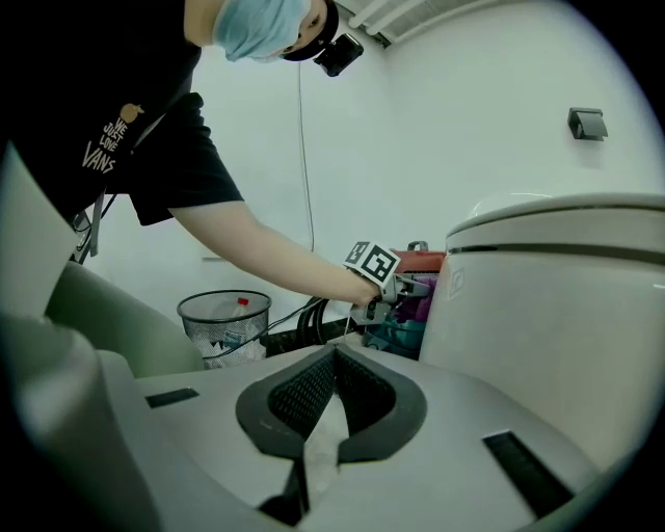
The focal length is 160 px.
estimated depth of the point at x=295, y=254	260 mm.
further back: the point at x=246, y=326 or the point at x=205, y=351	The point at x=246, y=326.
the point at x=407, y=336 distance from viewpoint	487 mm.
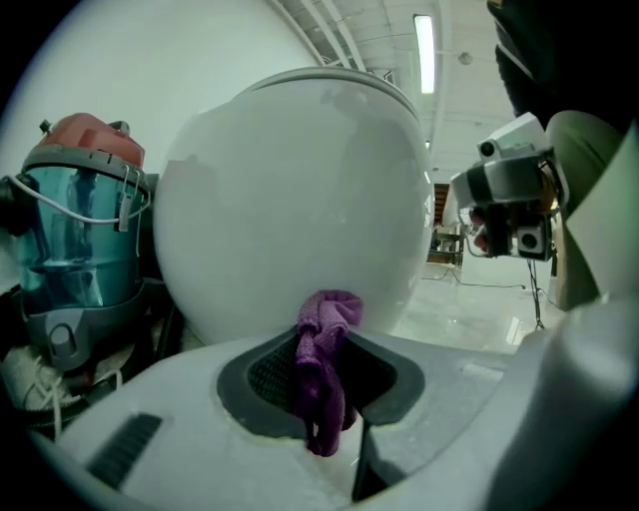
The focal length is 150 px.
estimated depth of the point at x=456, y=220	3601 mm.
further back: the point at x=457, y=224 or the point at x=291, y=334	The point at x=457, y=224.
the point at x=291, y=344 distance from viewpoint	87 mm.
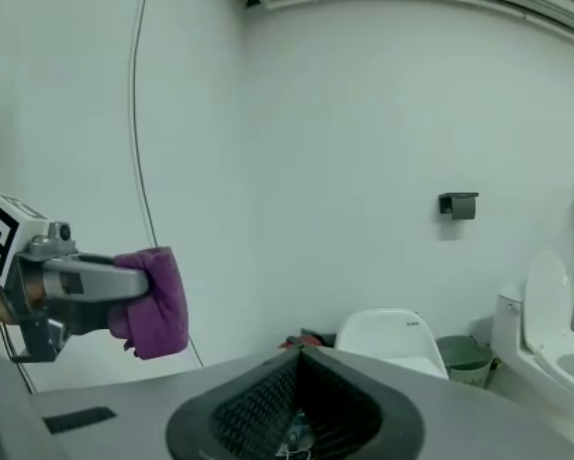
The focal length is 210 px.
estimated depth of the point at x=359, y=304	1083 mm.
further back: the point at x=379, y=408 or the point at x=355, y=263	The point at x=355, y=263.
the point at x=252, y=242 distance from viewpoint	1204 mm.
